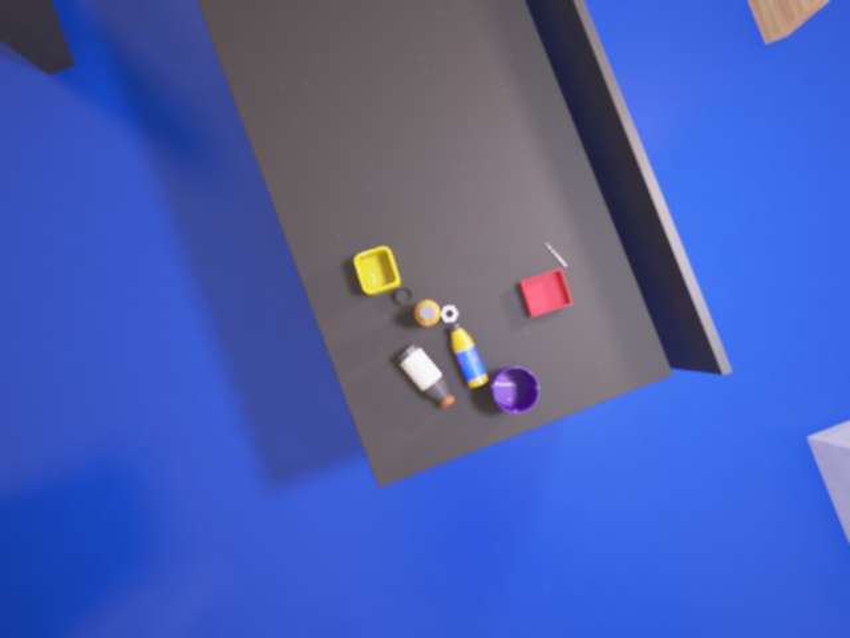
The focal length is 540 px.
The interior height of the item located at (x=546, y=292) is 0.03 m.
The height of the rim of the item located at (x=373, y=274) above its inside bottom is 0.06 m.
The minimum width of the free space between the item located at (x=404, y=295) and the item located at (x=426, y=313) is 0.02 m.
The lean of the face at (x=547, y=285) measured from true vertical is 90°.
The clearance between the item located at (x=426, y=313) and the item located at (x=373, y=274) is 0.06 m.
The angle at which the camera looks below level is 88°.
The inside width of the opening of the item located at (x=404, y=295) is 0.03 m.
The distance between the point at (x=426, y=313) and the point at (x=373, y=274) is 0.18 m.
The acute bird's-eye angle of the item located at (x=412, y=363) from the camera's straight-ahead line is 37°.
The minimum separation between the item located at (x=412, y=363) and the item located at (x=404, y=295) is 0.09 m.
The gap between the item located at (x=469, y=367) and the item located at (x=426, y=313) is 0.03 m.
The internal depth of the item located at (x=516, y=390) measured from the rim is 0.09 m.
